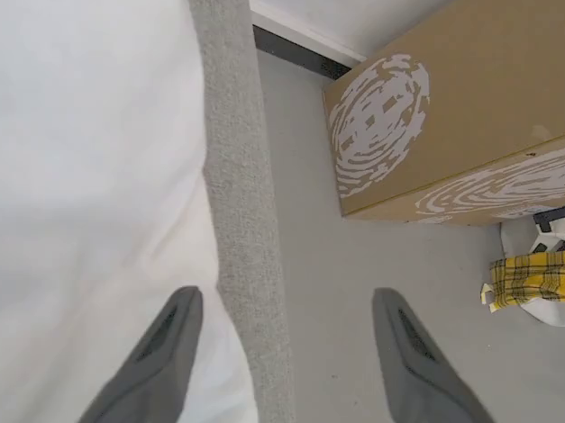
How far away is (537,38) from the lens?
51.2 centimetres

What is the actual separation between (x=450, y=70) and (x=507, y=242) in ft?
1.750

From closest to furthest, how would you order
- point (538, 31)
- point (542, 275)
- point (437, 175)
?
point (538, 31) → point (437, 175) → point (542, 275)

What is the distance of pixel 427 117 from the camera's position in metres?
0.624

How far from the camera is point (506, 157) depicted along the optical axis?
0.533 meters

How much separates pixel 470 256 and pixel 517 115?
0.455 m

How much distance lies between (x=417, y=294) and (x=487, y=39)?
0.424 meters

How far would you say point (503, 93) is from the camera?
540 mm

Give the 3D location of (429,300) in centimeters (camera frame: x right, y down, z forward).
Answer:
(26.6, 16.2, 79.3)

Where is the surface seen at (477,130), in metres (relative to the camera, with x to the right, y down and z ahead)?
(0.245, -0.101, 0.564)

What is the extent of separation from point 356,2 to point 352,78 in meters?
0.113

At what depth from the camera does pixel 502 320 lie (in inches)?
36.36

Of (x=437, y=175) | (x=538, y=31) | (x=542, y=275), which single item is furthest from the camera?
(x=542, y=275)

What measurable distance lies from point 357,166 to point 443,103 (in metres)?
0.167

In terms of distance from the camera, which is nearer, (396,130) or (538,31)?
(538,31)

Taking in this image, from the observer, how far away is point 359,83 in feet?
2.392

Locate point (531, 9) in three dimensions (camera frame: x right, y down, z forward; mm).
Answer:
(288, -234, 520)

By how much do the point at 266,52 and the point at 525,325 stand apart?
81.1 cm

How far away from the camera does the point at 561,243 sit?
847mm

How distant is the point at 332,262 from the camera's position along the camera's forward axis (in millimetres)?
682

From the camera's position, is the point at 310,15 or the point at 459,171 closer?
the point at 459,171

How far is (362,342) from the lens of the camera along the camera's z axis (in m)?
0.667

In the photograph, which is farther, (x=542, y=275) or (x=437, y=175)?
(x=542, y=275)
